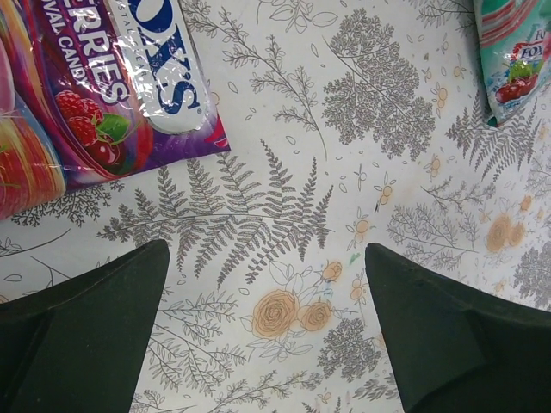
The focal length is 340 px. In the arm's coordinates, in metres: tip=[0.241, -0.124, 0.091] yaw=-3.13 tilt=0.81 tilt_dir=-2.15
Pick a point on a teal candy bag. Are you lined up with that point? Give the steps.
Teal candy bag: at (513, 26)
Going straight down, the gripper lands at: (208, 215)
Gap right in the picture ≈ 0.236 m
Gap up in the picture ≈ 0.131 m
Picture right, in the arm's axes = (cos(yaw), sin(yaw)) = (cos(-3.13), sin(-3.13)) = (-1.000, -0.012)
Picture up, in the arm's axes = (-sin(yaw), cos(yaw)) = (0.012, -1.000)
Move = gap right · picture right + gap up · picture up = 0.236 · (-1.000, -0.012) + 0.131 · (0.012, -1.000) = (-0.234, -0.134) m
Target = tip + move = (0.241, -0.124) + (-0.234, -0.134) = (0.007, -0.258) m
Length of the move = √((-0.234)² + (-0.134)²) = 0.270 m
Lined up (within 0.02 m)? 0.270 ≥ 0.02, so no
